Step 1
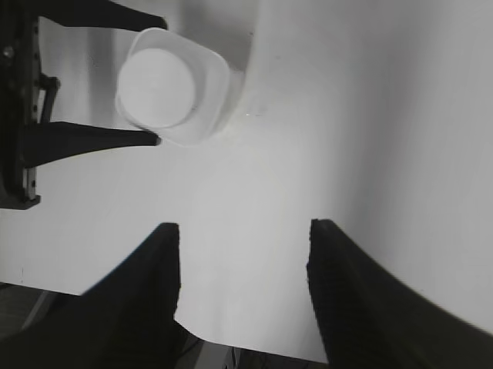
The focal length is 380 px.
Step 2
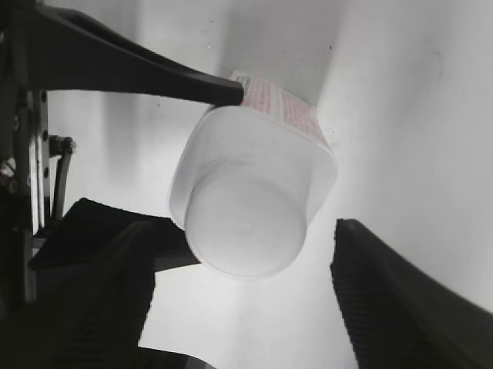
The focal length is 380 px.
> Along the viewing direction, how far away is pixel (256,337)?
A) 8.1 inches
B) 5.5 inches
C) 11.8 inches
C)
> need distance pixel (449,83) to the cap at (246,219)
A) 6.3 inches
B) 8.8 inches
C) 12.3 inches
A)
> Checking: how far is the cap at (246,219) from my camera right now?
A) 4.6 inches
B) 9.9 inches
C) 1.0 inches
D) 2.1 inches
A)
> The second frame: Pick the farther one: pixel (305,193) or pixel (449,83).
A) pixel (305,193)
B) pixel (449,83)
B)
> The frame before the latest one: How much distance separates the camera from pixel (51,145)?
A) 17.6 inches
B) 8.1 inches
B)
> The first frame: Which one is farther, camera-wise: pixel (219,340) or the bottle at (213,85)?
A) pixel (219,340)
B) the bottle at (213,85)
A)
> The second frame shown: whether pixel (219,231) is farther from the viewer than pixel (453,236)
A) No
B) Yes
A)
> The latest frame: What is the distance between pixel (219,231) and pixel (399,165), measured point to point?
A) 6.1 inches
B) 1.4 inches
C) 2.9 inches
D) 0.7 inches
A)
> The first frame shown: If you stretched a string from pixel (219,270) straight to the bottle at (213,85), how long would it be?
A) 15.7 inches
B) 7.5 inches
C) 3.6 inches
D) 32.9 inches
B)
